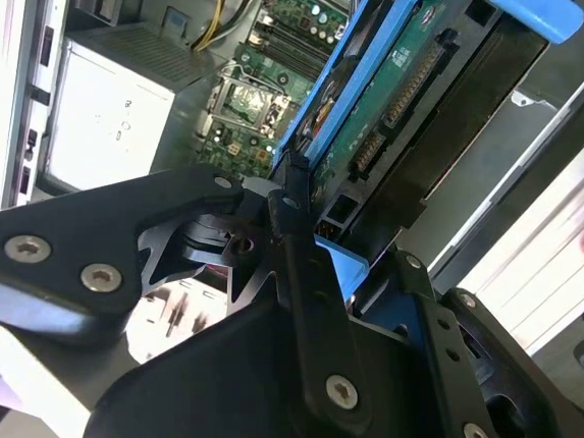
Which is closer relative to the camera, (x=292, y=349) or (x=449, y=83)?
(x=292, y=349)

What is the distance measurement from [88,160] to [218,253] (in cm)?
25.8

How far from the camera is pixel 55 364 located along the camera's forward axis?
0.211 feet

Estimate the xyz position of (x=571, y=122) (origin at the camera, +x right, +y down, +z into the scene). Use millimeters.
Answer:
(178, -61, 248)

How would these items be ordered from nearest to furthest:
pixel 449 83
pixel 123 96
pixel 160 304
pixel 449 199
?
pixel 449 83, pixel 123 96, pixel 449 199, pixel 160 304

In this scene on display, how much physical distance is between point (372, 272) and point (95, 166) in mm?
269

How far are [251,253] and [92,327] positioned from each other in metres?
0.052

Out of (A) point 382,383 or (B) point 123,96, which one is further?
(B) point 123,96

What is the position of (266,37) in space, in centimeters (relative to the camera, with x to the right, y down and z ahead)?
(-2.4, -17.4, 38.4)

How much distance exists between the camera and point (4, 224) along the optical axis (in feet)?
0.233

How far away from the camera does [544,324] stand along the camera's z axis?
546 millimetres

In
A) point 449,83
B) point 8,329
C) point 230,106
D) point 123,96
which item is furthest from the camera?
point 230,106

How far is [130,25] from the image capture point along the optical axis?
0.362 meters

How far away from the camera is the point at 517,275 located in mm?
512

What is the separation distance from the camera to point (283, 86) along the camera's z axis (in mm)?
413

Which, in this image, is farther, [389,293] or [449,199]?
[449,199]

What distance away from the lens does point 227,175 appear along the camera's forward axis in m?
0.119

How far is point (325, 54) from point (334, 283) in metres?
0.342

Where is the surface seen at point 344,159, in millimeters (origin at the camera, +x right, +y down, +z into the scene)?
(17, -19, 126)

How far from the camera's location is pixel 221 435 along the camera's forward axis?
60 millimetres

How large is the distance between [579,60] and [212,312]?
0.515 meters

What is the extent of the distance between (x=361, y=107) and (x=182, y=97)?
214mm

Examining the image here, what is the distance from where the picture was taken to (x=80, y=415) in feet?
0.202
